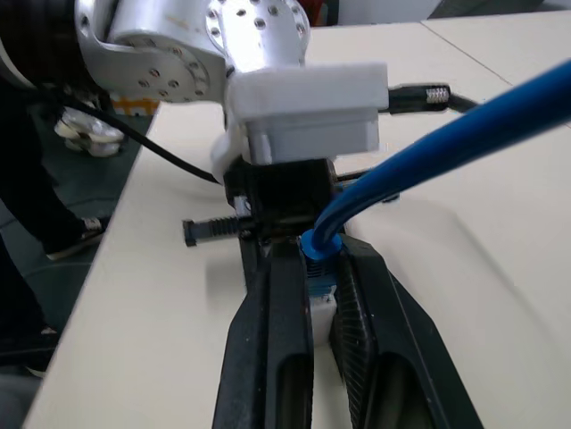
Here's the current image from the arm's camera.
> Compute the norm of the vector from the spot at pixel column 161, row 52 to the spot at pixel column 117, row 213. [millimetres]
Around 141 mm.
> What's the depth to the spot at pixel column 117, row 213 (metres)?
Depth: 0.269 m.
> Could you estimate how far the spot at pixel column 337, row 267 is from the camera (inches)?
About 3.4 in.
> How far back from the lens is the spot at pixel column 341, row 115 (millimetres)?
About 110 mm from the camera.
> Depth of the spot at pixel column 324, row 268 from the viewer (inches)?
Estimated at 3.5 in.
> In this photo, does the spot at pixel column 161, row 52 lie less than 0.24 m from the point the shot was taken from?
yes
